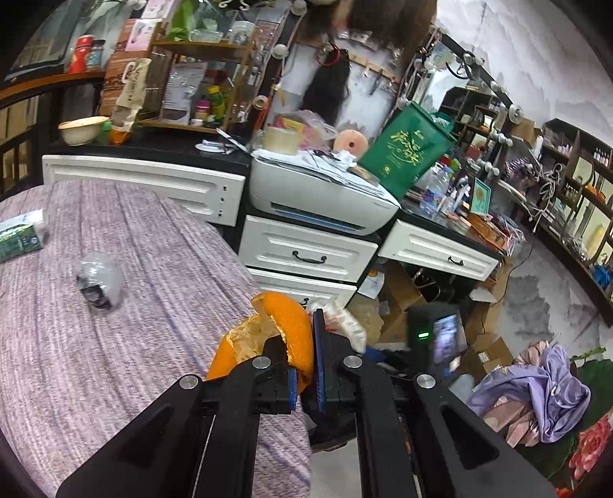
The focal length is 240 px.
nearer the camera, point (x=231, y=164) or point (x=398, y=392): Point (x=398, y=392).
distance camera to point (x=374, y=281): 1067 mm.
3D distance between point (x=440, y=110) and point (x=493, y=200): 1538 mm.
